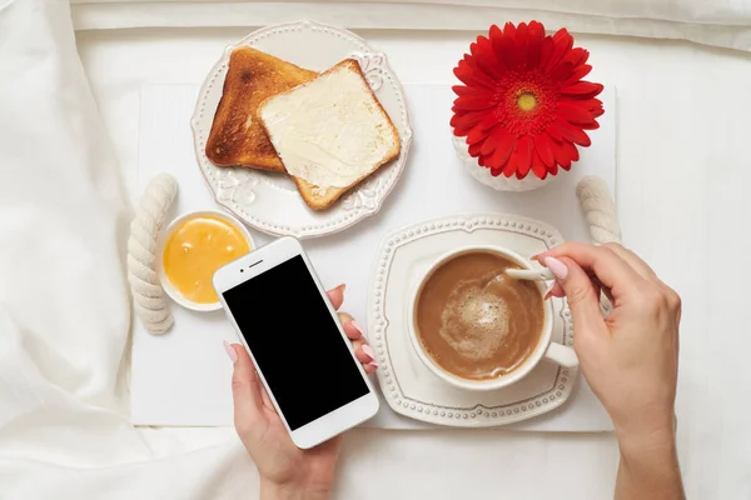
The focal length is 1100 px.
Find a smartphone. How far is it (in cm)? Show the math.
Location: (297, 343)
Endpoints: (252, 253), (339, 433)
Apparent size = sqrt((339 - 252)**2 + (433 - 253)**2) = 200 px
Real size ~ 15.4 cm
Distance from the camera = focal length * real size / apparent size = 1100 * 15.4 / 200 = 84.7 cm
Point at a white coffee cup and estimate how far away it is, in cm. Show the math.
Location: (527, 364)
Endpoints: (414, 290), (577, 365)
Apparent size = sqrt((577 - 414)**2 + (365 - 290)**2) = 179 px
Real size ~ 13.2 cm
Distance from the camera = focal length * real size / apparent size = 1100 * 13.2 / 179 = 81.1 cm
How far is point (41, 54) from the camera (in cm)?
89.0
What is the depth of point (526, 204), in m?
0.90
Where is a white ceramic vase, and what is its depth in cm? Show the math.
Location: (500, 179)
Endpoints: (457, 155), (541, 186)
Apparent size = sqrt((541 - 457)**2 + (186 - 155)**2) = 90 px
Real size ~ 7.0 cm
Distance from the camera = focal length * real size / apparent size = 1100 * 7.0 / 90 = 85.6 cm
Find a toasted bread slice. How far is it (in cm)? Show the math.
Location: (329, 133)
Endpoints: (319, 209), (343, 60)
Apparent size = sqrt((343 - 319)**2 + (209 - 60)**2) = 151 px
Real size ~ 12.1 cm
Distance from the camera = focal length * real size / apparent size = 1100 * 12.1 / 151 = 88.1 cm
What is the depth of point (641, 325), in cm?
76.4
